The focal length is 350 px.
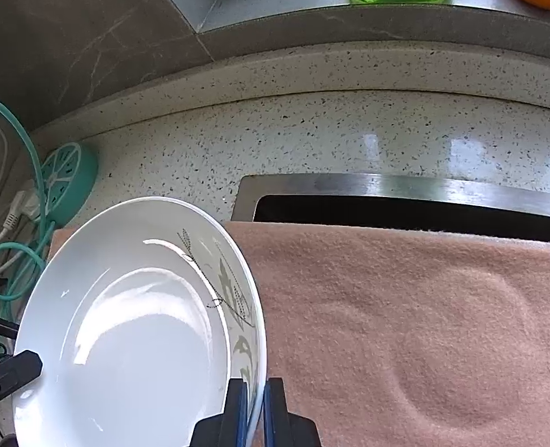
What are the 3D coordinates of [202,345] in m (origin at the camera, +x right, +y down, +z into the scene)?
(-0.033, 0.056, 0.151)

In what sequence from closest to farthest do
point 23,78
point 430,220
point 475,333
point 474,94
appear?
1. point 475,333
2. point 430,220
3. point 474,94
4. point 23,78

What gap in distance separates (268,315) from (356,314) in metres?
0.052

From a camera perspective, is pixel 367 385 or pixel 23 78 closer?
pixel 367 385

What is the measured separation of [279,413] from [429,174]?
0.704 ft

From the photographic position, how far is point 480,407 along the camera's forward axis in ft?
0.453

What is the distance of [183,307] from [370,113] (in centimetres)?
22.4

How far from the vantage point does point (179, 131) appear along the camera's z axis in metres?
0.359

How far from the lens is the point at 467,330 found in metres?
0.159

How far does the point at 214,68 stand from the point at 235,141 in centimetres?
7.7

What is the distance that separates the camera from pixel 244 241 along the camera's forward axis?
0.229 metres

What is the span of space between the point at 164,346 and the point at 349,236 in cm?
12.1

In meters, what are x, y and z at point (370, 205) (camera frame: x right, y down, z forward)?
(0.069, -0.015, 0.247)

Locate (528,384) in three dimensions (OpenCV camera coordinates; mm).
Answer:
(137, 74, 133)

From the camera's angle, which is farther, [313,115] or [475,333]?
[313,115]

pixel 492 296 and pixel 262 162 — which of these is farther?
pixel 262 162

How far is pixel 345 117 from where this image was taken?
29.2 cm

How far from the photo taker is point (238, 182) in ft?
0.981

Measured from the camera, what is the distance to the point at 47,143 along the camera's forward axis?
0.454 m

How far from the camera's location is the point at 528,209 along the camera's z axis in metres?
0.204

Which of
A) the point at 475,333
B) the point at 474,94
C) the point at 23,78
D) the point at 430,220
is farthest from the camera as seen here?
the point at 23,78

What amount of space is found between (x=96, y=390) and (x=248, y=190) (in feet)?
0.627

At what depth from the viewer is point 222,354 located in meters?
0.144
